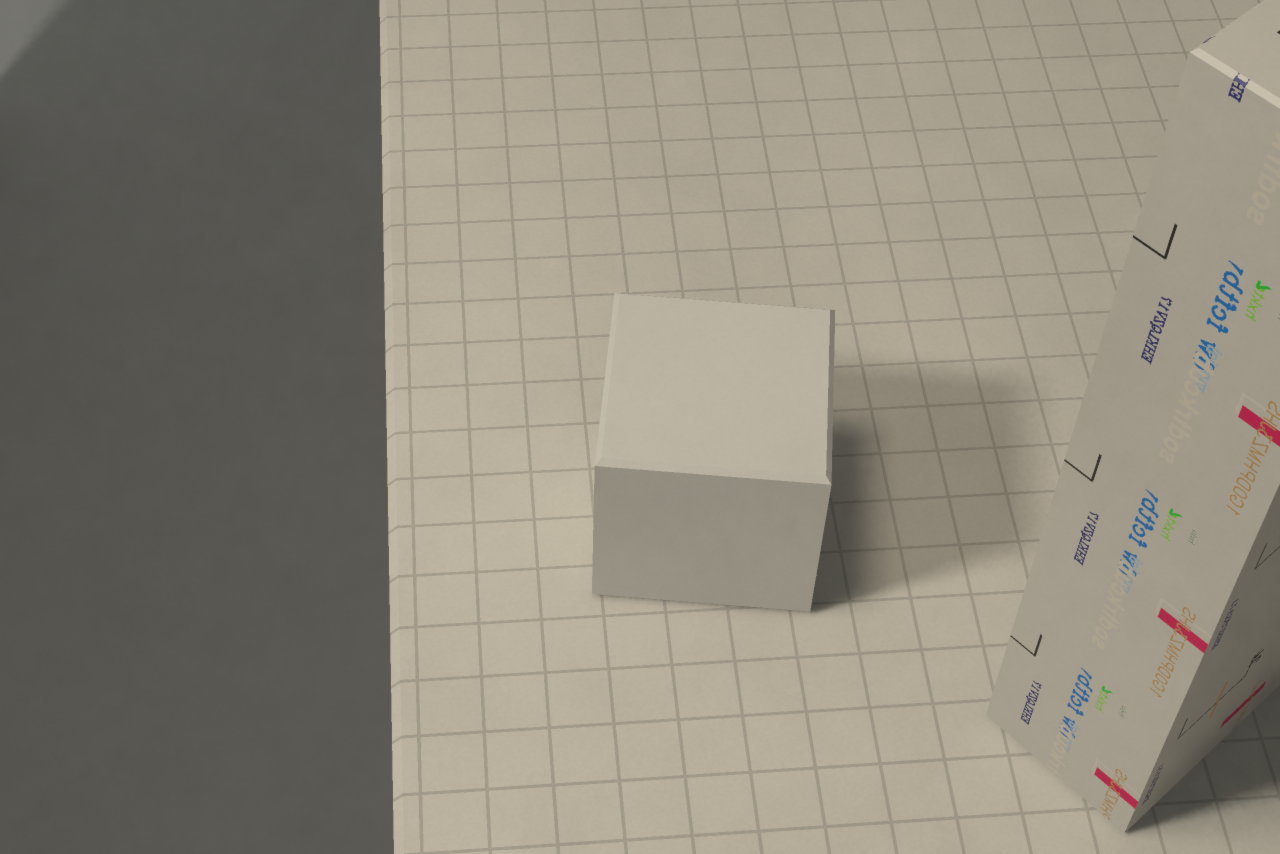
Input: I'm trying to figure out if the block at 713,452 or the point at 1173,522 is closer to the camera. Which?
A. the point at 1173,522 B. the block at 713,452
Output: A.
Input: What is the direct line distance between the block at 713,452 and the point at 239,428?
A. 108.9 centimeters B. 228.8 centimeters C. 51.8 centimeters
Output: A.
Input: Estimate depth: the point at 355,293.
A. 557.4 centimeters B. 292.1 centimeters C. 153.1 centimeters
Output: C.
